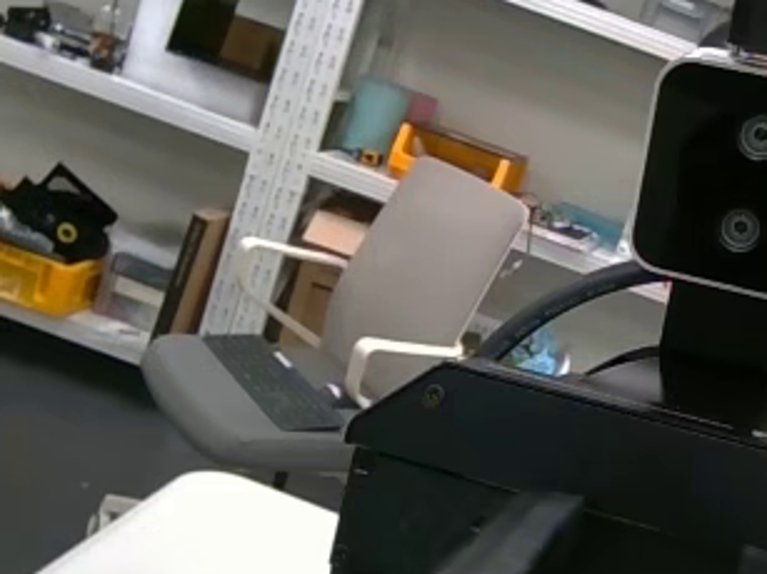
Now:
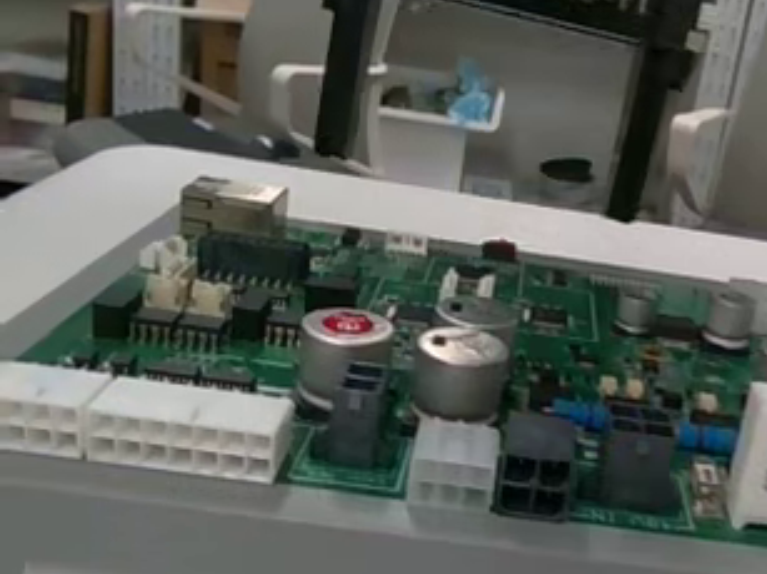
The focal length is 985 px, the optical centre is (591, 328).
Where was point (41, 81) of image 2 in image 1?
[149, 266]
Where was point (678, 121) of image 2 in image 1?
hidden
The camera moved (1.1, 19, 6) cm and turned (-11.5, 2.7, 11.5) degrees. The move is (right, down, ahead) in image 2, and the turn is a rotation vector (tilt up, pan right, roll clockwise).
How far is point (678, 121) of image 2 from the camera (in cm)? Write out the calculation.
Same point in image 1: hidden, so can't triangulate
Estimated depth: about 173.0 cm
